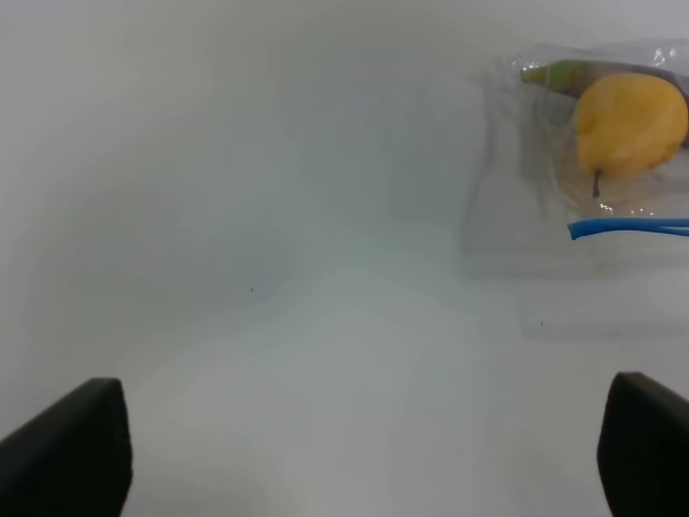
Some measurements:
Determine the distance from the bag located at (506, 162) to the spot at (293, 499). ~0.297 m
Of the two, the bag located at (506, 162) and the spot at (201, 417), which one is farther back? The bag located at (506, 162)
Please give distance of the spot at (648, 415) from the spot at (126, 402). ~0.326 m
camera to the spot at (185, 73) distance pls ~0.553 m
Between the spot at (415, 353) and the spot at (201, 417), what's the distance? ~0.131 m
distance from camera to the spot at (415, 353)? ~0.402 m
